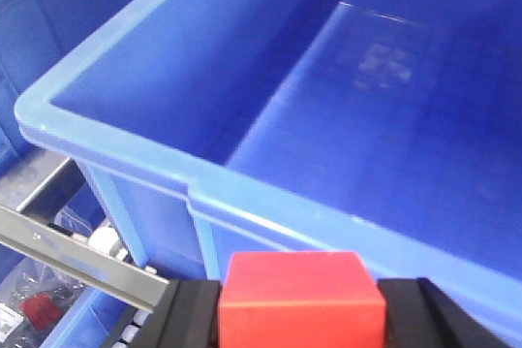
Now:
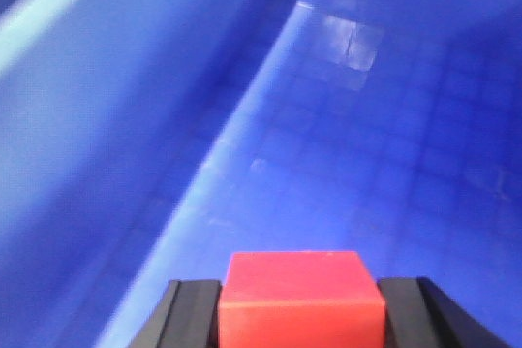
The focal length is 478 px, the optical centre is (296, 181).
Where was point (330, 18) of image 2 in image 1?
[364, 12]
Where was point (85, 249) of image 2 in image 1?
[197, 131]
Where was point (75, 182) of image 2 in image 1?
[200, 76]
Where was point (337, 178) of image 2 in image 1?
[368, 112]
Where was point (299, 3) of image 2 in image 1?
[341, 2]
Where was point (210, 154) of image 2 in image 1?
[275, 93]
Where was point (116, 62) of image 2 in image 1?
[230, 3]
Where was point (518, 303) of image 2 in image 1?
[499, 191]
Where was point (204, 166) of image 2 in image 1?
[271, 100]
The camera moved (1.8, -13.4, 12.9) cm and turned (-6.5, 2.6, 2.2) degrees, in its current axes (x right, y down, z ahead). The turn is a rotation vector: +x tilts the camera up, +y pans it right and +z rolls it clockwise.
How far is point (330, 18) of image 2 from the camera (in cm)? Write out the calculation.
Match in image 1: (364, 12)
Lens distortion: small
With the camera's turn undone = (364, 12) rotated by (6.5, -2.6, -2.2) degrees = (337, -53)
Disparity in y = -53 - 18 = -71 px
Pixels from centre = -53 - 181 = -234 px
Depth = (focal length * move down - pixels from centre * move ahead) / disparity = (478 * (-13.4) - (-234) * 12.9) / (-71) = (-6405.2 - (-3018.6)) / (-71) = -3386.6 / (-71) = 47.7 cm
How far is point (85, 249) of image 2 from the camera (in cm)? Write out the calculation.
Match in image 1: (197, 131)
Lens distortion: small
With the camera's turn undone = (197, 131) rotated by (6.5, -2.6, -2.2) degrees = (169, 79)
Disparity in y = 79 - 249 = -170 px
Pixels from centre = 79 - 181 = -102 px
Depth = (focal length * move down - pixels from centre * move ahead) / disparity = (478 * (-13.4) - (-102) * 12.9) / (-170) = (-6405.2 - (-1315.8)) / (-170) = -5089.4 / (-170) = 29.9 cm
